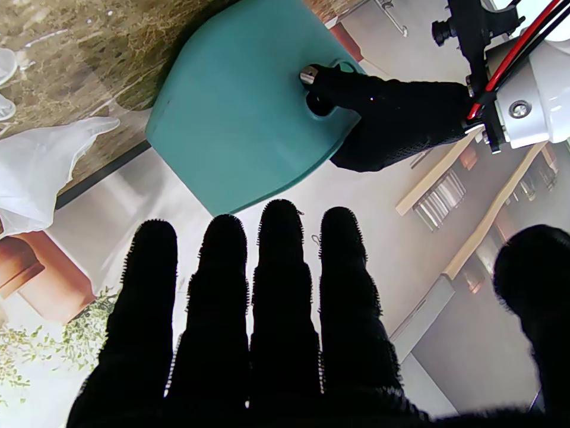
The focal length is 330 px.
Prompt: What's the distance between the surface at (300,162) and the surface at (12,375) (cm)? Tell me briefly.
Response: Between the surface at (300,162) and the surface at (12,375), the distance is 55.1 cm.

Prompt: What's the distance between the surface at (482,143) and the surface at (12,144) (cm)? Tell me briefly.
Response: Between the surface at (482,143) and the surface at (12,144), the distance is 100.1 cm.

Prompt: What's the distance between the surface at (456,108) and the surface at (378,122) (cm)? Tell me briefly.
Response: Between the surface at (456,108) and the surface at (378,122), the distance is 5.7 cm.

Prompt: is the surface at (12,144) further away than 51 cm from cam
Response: no

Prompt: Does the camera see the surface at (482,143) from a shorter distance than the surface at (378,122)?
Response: no

